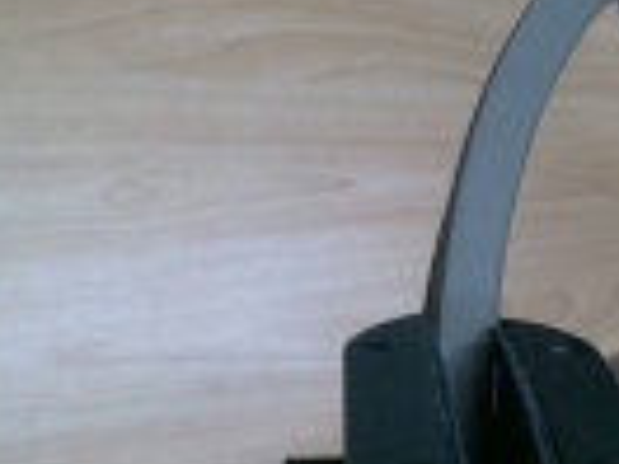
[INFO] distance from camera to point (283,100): 43.3 centimeters
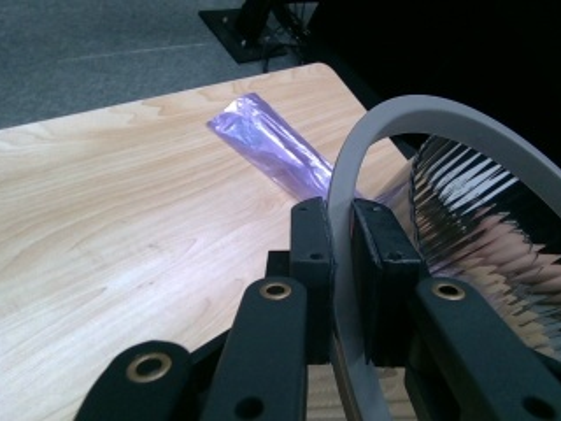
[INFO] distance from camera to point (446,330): 6.0 centimeters
